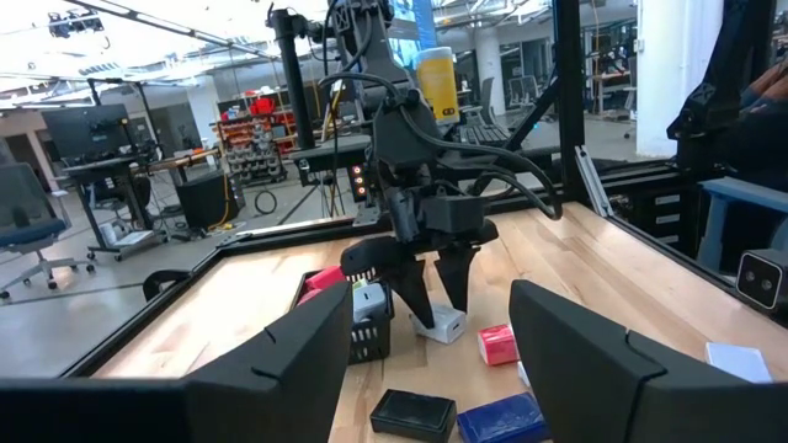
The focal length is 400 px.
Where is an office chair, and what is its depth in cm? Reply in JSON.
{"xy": [31, 228], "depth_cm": 314.9}
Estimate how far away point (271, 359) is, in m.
0.063
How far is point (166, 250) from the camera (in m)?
3.505
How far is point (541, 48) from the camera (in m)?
4.015
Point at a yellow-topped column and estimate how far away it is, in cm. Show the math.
Pixel: (434, 79)
Endpoints: (432, 48), (441, 123)
Apparent span = √((441 − 432)² + (123 − 48)²) = 76 px
True span ≈ 20.6 cm
Depth = focal length × true span / apparent span = 400 × 20.6 / 76 = 108.4 cm
